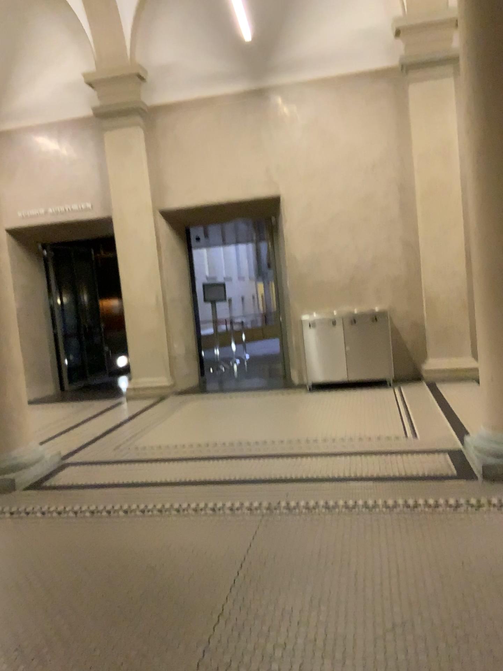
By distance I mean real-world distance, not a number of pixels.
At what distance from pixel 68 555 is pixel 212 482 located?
132 cm

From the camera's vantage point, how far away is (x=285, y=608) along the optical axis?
253cm

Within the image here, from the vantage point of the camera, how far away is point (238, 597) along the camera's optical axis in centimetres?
264

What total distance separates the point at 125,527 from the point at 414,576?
184 centimetres

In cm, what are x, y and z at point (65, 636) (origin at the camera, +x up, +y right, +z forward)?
(-135, -81, 246)

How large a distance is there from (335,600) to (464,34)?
147 inches

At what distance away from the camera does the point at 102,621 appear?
2549mm

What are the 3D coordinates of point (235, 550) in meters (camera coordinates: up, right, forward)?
(-1.24, -0.08, 3.13)

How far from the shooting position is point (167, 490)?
4.22 meters

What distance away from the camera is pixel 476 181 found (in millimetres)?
3879

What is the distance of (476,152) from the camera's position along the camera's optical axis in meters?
3.84

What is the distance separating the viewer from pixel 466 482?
3836 millimetres

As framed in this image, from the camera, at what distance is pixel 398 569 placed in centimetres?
277

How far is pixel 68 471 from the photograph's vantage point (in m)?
4.73

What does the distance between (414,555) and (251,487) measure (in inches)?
58.7

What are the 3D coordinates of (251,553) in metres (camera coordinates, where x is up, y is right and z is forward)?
(-1.24, 0.01, 3.09)
